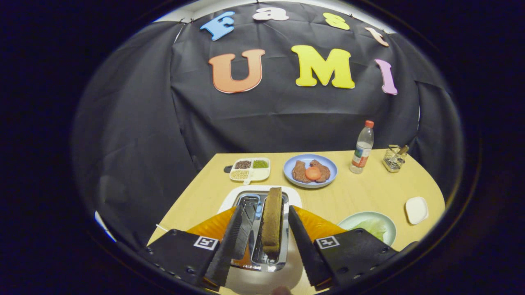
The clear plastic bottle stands 236 mm high.
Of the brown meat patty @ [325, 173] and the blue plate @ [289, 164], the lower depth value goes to the brown meat patty.
